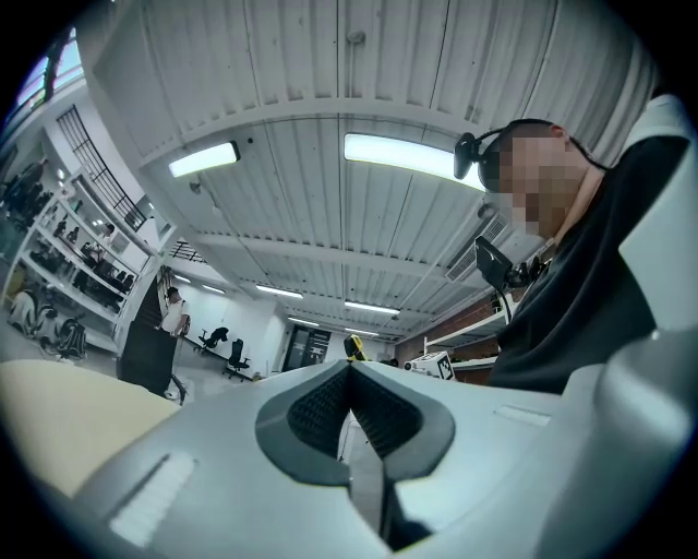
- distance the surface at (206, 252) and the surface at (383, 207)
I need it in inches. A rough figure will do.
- 162in
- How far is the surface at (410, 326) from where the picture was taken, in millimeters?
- 4862mm
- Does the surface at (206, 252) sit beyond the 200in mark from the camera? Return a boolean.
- False
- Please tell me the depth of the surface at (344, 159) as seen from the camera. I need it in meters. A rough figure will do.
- 1.36m
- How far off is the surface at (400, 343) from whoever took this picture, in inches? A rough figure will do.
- 212in
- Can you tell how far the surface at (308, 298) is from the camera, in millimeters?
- 4518mm
